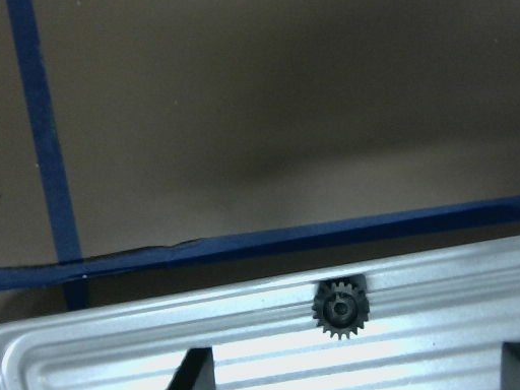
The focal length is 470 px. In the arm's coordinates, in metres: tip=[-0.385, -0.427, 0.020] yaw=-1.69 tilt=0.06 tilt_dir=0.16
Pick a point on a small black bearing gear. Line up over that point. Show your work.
Small black bearing gear: pixel (341, 306)
Going straight down, the gripper lands at: (352, 341)
Gap right in the picture ≈ -0.004 m
Gap up in the picture ≈ 0.013 m
Picture right, in the arm's axes = (cos(yaw), sin(yaw)) = (cos(-1.69), sin(-1.69)) = (-0.119, -0.993)
Picture up, in the arm's axes = (-sin(yaw), cos(yaw)) = (0.993, -0.119)
Move = gap right * picture right + gap up * picture up = -0.004 * (-0.119, -0.993) + 0.013 * (0.993, -0.119) = (0.013, 0.002) m
Goal = tip + move = (-0.385, -0.427) + (0.013, 0.002) = (-0.372, -0.425) m
Distance to move = sqrt(0.013^2 + 0.002^2) = 0.013 m
Lined up before moving (within 0.02 m)? 0.013 < 0.02, so yes
